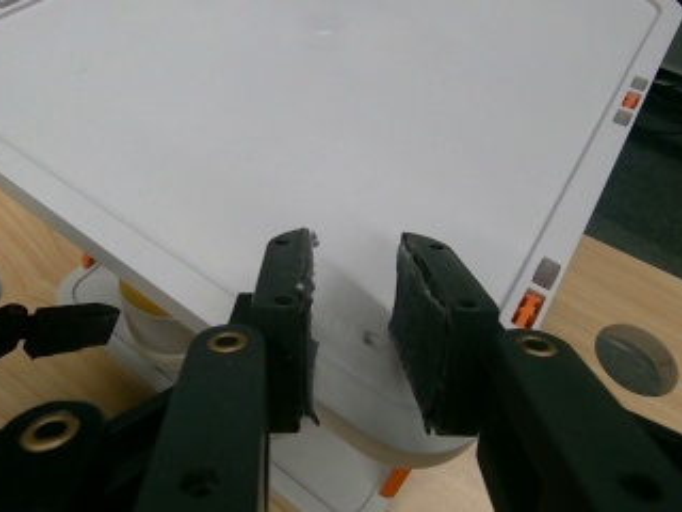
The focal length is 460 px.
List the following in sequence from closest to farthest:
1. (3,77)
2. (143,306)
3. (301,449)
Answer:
1. (3,77)
2. (143,306)
3. (301,449)

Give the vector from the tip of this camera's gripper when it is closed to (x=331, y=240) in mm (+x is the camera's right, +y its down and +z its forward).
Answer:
(-5, -11, 6)

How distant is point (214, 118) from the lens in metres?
0.158

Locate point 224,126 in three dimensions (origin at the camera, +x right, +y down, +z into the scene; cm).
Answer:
(-3.9, -4.4, 15.5)

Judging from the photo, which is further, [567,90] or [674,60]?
[674,60]

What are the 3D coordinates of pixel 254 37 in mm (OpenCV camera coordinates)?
(-36, -90, 189)

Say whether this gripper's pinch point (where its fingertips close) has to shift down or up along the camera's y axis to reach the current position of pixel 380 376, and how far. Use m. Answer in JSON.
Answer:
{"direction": "down", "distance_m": 0.018}

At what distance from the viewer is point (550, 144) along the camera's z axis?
0.159 m

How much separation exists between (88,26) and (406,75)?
0.438ft

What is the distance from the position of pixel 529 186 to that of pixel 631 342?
0.746 ft

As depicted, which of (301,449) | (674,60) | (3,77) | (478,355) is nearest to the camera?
(478,355)

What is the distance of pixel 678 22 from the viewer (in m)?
0.213

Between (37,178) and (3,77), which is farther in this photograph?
(3,77)

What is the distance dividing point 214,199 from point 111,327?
144 millimetres

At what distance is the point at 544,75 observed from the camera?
7.24 inches

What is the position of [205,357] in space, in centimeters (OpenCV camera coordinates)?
(-1.9, 1.4, 6.4)

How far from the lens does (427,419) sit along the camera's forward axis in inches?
3.10

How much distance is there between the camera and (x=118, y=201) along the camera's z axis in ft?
0.430

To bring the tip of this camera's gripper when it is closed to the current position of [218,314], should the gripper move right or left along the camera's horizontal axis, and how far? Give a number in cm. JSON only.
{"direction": "left", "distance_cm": 2.8}

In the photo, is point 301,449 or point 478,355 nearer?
point 478,355

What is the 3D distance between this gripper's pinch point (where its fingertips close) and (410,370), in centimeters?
3.0

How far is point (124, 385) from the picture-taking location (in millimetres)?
267

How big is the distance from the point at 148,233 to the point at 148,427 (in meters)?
0.063

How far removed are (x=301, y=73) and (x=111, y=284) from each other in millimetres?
201

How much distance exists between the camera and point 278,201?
129 mm

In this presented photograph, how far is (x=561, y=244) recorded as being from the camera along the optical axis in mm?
129

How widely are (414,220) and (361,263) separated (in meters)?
0.022
